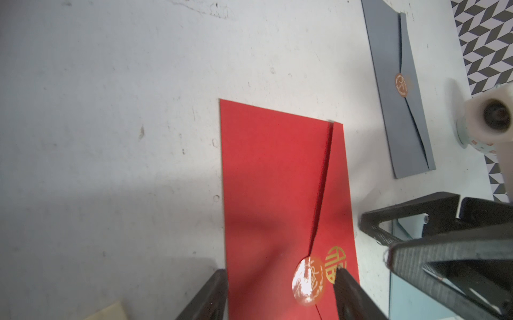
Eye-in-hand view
Input: Viewing this photo the right way up, on which side of the round orange seal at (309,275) does the envelope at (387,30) appear: right or left?
Output: right
Input: If this photo were printed mirror-reversed across a two-page spread, which page would the envelope be on, right or left?
Output: left
Input: In a Cartesian frame with y pointing up over the image, would subtracting the y of the envelope from the y of the round orange seal give a negative or positive number?
Output: negative
